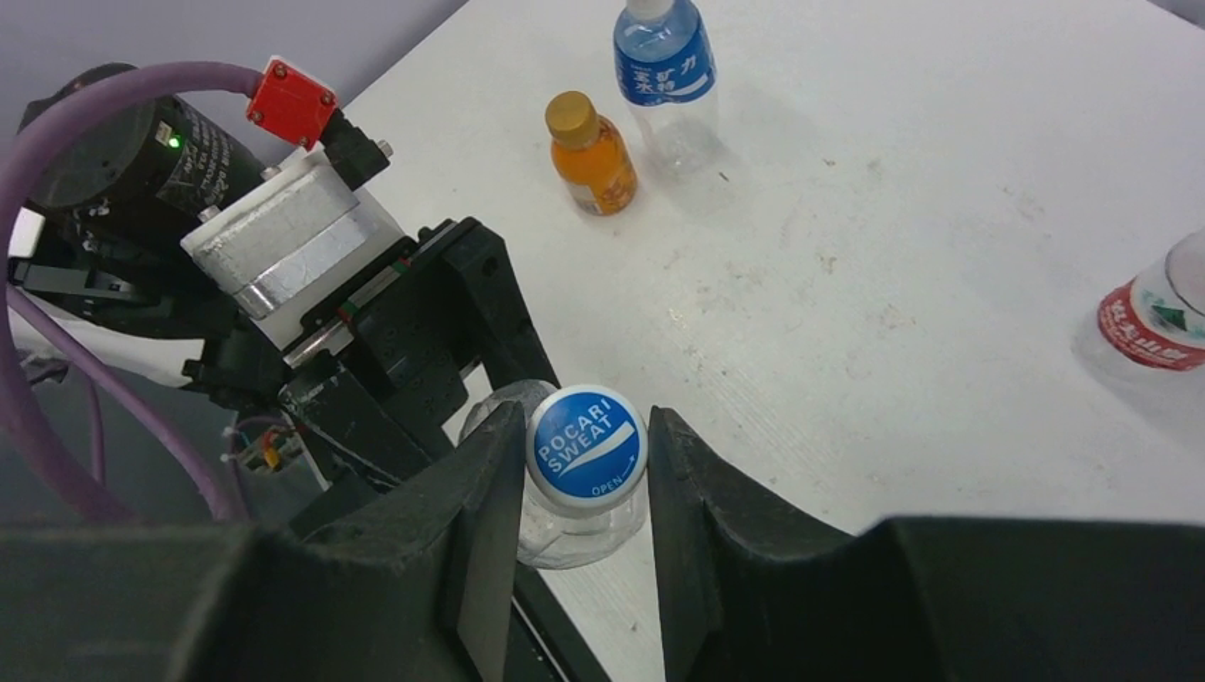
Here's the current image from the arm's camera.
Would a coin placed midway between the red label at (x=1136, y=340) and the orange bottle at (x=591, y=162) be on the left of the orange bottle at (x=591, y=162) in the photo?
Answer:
no
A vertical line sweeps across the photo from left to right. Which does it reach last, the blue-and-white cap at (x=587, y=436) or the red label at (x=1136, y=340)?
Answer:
the red label
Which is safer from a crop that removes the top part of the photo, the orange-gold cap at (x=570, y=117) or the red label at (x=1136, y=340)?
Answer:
the red label
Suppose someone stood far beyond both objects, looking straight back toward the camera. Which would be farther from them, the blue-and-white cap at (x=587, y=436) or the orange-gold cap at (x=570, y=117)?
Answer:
the blue-and-white cap
